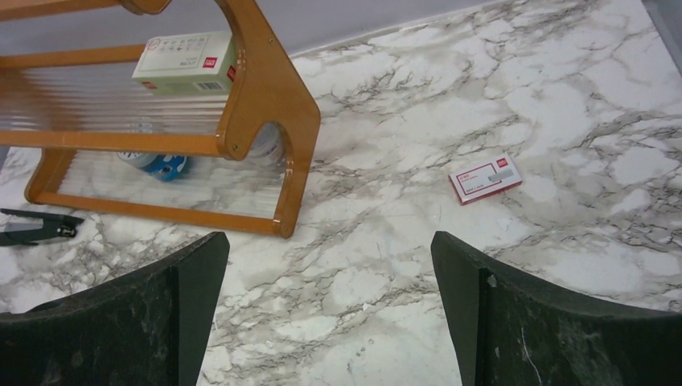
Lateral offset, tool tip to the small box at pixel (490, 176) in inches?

Approximately 6.8 inches to the right.

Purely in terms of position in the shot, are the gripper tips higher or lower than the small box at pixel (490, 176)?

The gripper tips are lower in the shot.

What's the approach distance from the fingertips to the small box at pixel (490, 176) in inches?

Roughly 7.4 inches.

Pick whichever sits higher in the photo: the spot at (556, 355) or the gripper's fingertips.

In the photo, the gripper's fingertips appear higher than the spot at (556, 355).

